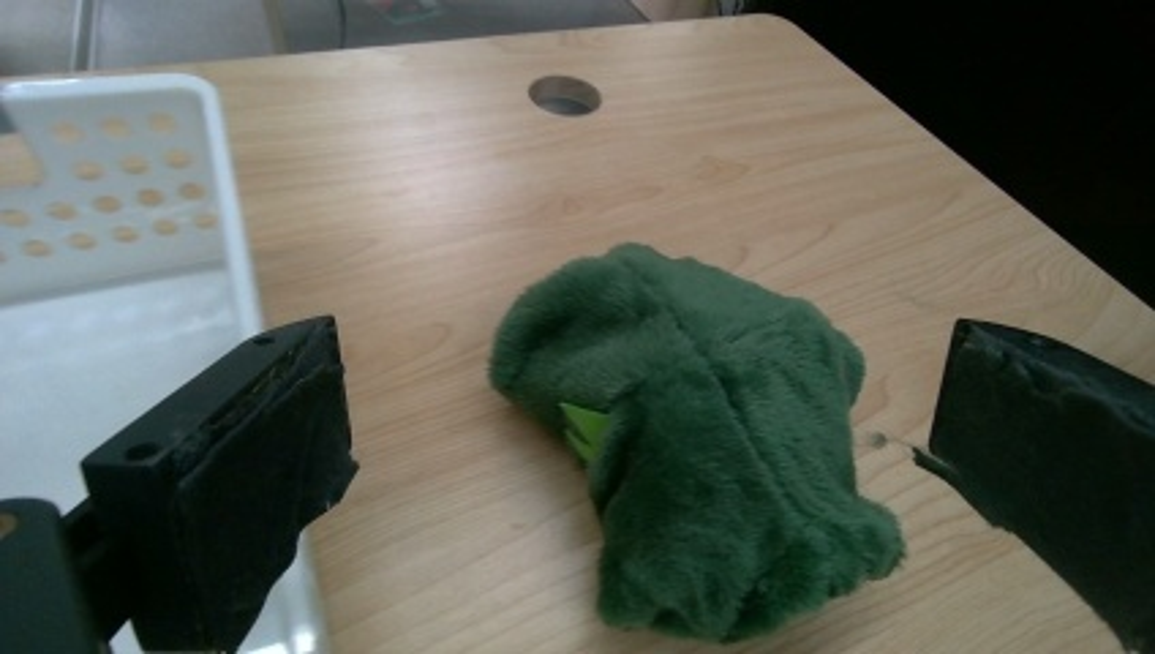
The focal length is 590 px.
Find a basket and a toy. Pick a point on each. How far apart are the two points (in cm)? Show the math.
Basket: at (123, 175), depth ~ 22.7 cm
Toy: at (695, 437), depth ~ 17.1 cm
Gap across the image ~ 22.9 cm
Depth gap = 22.7 - 17.1 = 5.6 cm
Total distance = sqrt(gap across the image**2 + depth gap**2) = sqrt(22.9**2 + 5.6**2) = 23.6 cm
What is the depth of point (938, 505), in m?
0.243
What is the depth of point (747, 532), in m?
0.164
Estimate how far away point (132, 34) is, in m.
1.491
